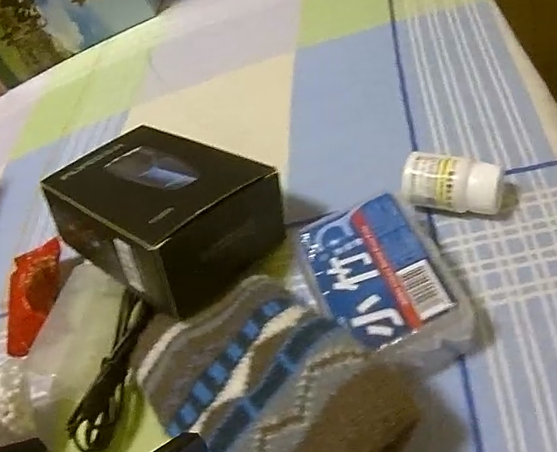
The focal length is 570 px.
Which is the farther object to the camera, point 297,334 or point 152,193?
point 152,193

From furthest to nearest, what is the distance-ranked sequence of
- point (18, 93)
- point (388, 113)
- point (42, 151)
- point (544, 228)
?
point (18, 93) → point (42, 151) → point (388, 113) → point (544, 228)

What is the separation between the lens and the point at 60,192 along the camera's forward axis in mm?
317

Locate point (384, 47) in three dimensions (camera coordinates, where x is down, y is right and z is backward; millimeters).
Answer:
(-129, 72, -400)

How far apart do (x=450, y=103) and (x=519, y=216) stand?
0.10 meters

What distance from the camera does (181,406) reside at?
254 millimetres

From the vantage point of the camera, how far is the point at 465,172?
0.27m

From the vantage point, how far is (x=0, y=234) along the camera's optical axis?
447mm

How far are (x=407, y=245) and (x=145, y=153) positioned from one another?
6.54 inches

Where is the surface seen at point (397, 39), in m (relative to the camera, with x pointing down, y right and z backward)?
(-0.136, 0.081, -0.401)

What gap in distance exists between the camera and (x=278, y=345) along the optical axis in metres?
0.23

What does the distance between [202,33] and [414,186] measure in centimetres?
31.3

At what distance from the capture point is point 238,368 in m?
0.24

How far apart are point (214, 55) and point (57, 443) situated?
1.065ft

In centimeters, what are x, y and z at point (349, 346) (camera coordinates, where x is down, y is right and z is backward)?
(4.4, 2.6, -21.0)

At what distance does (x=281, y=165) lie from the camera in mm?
360

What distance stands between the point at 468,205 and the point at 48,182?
237 millimetres

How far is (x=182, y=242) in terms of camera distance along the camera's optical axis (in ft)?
0.87

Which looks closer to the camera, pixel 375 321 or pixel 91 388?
pixel 375 321

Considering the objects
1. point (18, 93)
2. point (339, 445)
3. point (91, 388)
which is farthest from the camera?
point (18, 93)

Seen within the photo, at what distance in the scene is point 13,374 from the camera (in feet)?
0.97

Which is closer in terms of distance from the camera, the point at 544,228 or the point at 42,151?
the point at 544,228

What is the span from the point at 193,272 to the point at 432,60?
0.717ft
